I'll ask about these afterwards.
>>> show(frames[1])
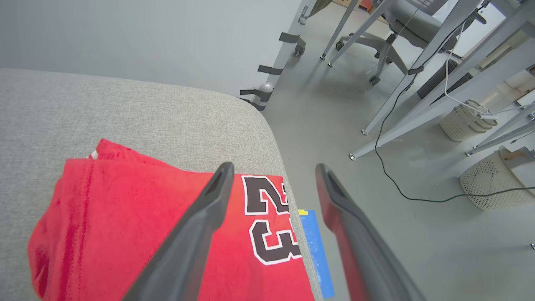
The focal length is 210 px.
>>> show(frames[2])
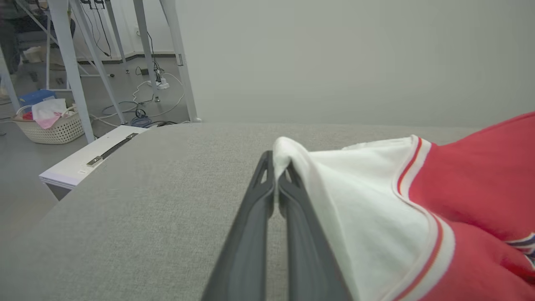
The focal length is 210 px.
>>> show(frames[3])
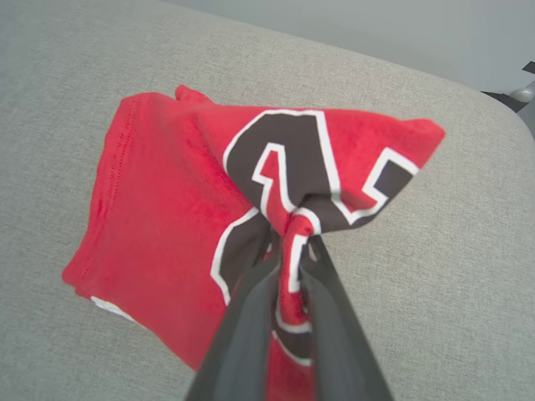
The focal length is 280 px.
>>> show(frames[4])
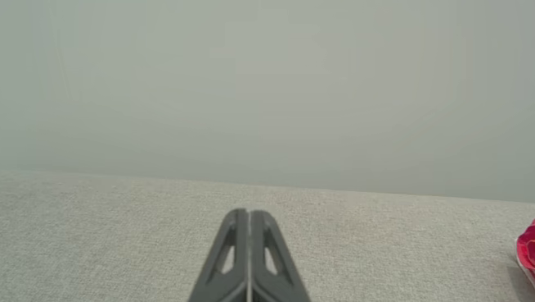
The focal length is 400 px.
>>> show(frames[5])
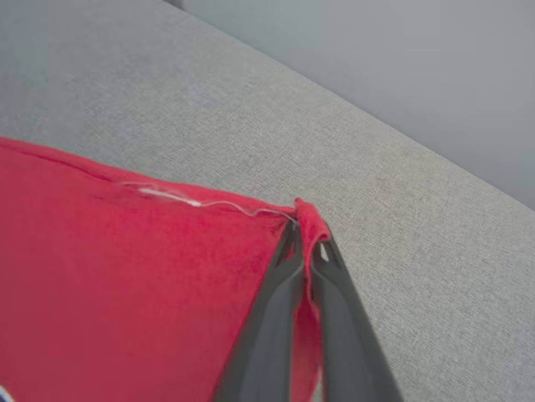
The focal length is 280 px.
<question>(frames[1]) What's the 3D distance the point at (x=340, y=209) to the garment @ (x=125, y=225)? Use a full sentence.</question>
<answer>Going straight from the point at (x=340, y=209) to the garment @ (x=125, y=225) covers 0.15 m.</answer>
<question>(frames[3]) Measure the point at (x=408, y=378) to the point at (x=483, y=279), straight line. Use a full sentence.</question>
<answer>Going straight from the point at (x=408, y=378) to the point at (x=483, y=279) covers 0.12 m.</answer>
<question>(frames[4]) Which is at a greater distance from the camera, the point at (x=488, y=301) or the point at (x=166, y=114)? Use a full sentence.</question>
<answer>Between the point at (x=488, y=301) and the point at (x=166, y=114), the one lying at greater depth is the point at (x=166, y=114).</answer>
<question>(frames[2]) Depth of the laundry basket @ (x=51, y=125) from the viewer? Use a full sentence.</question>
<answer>Measured from the camera, the laundry basket @ (x=51, y=125) is 0.97 m away.</answer>
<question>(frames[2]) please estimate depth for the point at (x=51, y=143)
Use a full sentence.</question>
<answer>From the lens, the point at (x=51, y=143) is about 1.04 m away.</answer>
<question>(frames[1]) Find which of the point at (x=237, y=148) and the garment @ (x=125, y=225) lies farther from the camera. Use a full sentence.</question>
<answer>As for the point at (x=237, y=148) and the garment @ (x=125, y=225), the farther away is the point at (x=237, y=148).</answer>
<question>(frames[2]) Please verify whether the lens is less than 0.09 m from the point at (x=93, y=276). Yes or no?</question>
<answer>no</answer>
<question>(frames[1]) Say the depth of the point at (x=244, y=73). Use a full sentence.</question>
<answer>The range from the camera to the point at (x=244, y=73) is 0.55 m.</answer>
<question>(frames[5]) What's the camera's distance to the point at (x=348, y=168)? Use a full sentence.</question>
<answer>The z-distance from the camera to the point at (x=348, y=168) is 0.26 m.</answer>
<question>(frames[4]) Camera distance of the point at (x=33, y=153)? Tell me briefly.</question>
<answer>The depth at the point at (x=33, y=153) is 0.80 m.</answer>
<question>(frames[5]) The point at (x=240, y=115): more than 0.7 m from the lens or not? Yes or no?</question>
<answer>no</answer>
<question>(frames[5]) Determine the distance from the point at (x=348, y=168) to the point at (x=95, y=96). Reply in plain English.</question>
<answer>Straight-line distance, the point at (x=348, y=168) to the point at (x=95, y=96): 0.26 m.</answer>
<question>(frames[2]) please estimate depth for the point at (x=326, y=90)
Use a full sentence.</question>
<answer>The estimated depth of the point at (x=326, y=90) from the camera is 0.64 m.</answer>
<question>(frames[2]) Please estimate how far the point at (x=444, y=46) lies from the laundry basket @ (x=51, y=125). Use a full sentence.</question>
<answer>A string stretched from the point at (x=444, y=46) to the laundry basket @ (x=51, y=125) would measure 1.64 m.</answer>
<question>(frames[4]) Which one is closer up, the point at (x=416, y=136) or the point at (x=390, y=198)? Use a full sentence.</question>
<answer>Looking at the point at (x=416, y=136) and the point at (x=390, y=198), the camera sits closer to the point at (x=390, y=198).</answer>
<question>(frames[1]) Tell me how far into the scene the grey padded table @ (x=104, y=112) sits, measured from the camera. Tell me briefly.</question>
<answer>The grey padded table @ (x=104, y=112) sits 0.24 m from the camera.</answer>
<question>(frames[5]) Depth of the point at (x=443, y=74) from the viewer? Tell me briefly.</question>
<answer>The point at (x=443, y=74) sits 0.39 m from the camera.</answer>
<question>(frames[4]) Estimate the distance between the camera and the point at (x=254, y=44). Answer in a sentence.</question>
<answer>The camera's distance to the point at (x=254, y=44) comes out to 0.65 m.</answer>
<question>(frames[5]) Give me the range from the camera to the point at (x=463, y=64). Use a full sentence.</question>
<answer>The camera sees the point at (x=463, y=64) at a depth of 0.36 m.</answer>
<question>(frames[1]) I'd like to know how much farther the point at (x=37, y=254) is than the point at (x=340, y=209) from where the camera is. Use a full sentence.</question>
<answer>Relative to the camera, the point at (x=37, y=254) is deeper than the point at (x=340, y=209) by 0.05 m.</answer>
